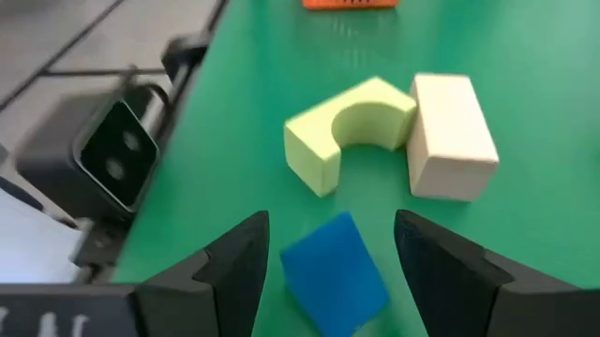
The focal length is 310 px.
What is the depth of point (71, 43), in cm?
192.0
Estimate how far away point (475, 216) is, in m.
0.138
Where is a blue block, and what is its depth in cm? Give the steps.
Position in the image: (334, 281)
Opposite edges: (300, 303), (370, 258)
Span in pixels = √((370 - 300)² + (303 - 258)²) = 83 px
Actual span ≈ 2.9 cm
Distance = focal length · actual span / span in pixels = 310 · 2.9 / 83 = 10.8 cm
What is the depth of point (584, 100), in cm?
19.0
